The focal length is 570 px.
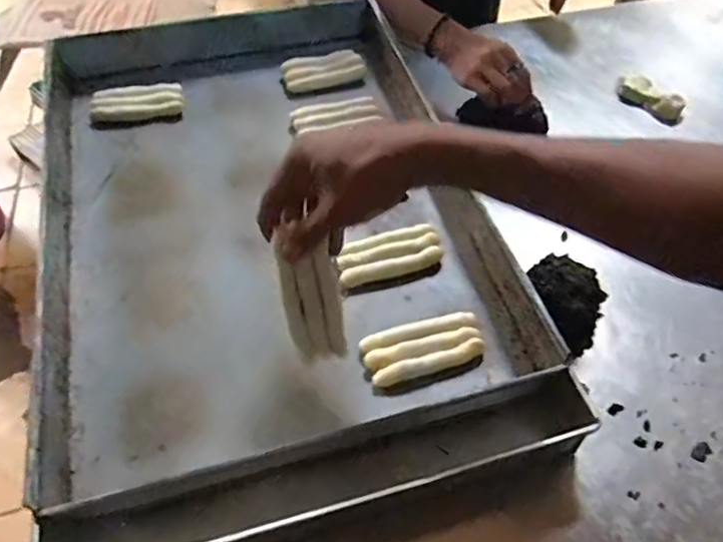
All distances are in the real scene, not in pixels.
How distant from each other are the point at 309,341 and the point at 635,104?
62.9 cm

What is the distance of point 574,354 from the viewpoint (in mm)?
542

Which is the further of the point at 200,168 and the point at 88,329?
the point at 200,168

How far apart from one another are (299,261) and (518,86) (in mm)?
427

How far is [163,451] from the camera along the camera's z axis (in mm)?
473

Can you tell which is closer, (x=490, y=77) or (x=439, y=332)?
(x=439, y=332)

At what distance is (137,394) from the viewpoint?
0.503 metres

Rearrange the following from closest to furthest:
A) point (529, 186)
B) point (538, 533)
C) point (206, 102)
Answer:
point (529, 186) → point (538, 533) → point (206, 102)

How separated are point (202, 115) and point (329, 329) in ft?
1.302

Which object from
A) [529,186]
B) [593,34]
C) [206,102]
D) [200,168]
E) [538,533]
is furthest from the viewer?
[593,34]

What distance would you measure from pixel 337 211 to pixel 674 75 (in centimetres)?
71.4

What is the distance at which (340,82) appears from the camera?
2.425 feet

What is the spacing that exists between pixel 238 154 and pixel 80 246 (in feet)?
0.690

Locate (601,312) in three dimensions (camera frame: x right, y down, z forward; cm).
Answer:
(24.4, 4.2, 57.0)

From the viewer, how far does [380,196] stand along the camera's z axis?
407 mm

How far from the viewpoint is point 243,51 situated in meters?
0.793

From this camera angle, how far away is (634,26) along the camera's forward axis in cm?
96.0

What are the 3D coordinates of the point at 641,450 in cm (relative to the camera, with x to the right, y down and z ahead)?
(23.8, 15.3, 47.2)

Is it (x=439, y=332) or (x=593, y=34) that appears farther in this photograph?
(x=593, y=34)

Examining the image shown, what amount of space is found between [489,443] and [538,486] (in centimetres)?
5.0

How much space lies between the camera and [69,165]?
2.150 feet

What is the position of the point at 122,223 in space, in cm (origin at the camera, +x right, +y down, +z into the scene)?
(-25.1, -4.9, 61.5)

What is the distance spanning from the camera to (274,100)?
2.467 ft
